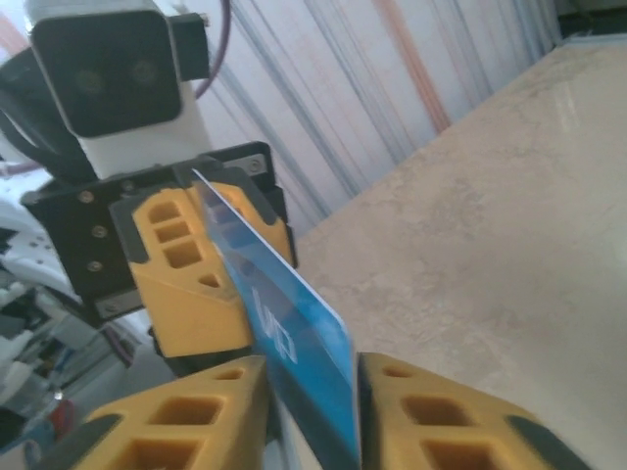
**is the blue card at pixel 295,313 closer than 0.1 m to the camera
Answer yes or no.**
yes

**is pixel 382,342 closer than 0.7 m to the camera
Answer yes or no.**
yes

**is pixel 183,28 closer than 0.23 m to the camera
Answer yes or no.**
yes

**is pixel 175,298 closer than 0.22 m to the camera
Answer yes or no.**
yes

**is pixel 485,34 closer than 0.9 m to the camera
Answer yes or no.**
yes

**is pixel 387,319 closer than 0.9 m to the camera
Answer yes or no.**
yes

